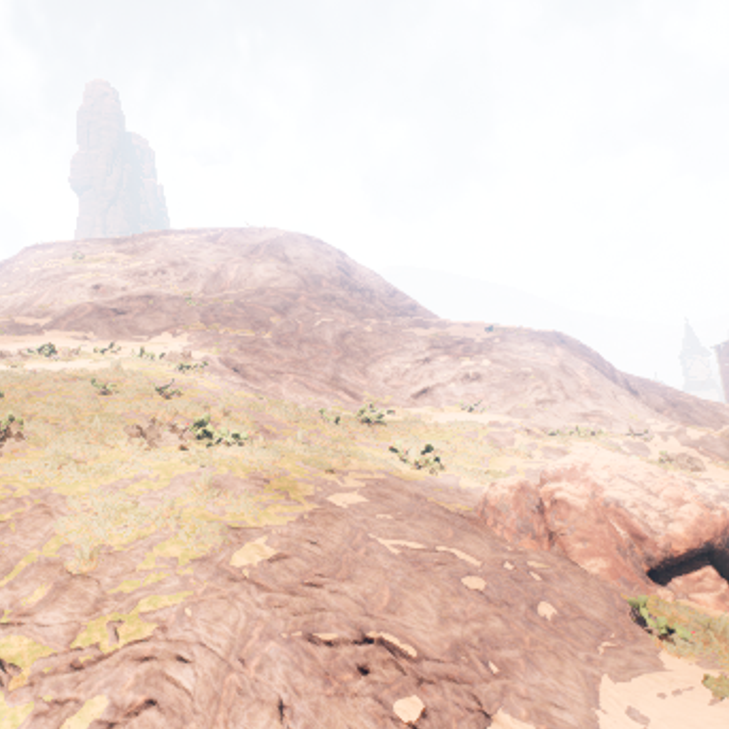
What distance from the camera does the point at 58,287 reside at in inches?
1428

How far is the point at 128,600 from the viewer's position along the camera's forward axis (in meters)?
7.61

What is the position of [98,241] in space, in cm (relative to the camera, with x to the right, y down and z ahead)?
(-2438, -1123, 5904)

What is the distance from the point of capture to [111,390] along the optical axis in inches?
649

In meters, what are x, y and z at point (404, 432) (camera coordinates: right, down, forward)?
(1.04, 1.98, 20.20)

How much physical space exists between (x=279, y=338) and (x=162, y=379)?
1519 centimetres

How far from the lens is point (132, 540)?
8.78 m

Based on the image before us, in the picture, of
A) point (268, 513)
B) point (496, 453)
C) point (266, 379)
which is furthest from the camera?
point (266, 379)

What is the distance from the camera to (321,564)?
924cm

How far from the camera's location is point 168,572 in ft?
27.0

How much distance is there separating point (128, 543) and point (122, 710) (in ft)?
9.26

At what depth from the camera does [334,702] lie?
712 centimetres

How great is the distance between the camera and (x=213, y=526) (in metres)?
9.27

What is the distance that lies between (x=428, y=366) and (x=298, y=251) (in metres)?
19.9

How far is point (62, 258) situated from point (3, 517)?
1849 inches

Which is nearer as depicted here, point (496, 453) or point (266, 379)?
point (496, 453)

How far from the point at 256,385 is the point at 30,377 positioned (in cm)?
1111

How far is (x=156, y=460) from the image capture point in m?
11.6

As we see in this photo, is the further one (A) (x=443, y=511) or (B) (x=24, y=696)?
(A) (x=443, y=511)

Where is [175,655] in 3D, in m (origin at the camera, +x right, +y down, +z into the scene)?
(-1.99, 3.04, 6.89)

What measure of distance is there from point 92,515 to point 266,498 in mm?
2751

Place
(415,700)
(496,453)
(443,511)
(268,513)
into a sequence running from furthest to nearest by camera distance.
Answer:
1. (496,453)
2. (443,511)
3. (268,513)
4. (415,700)
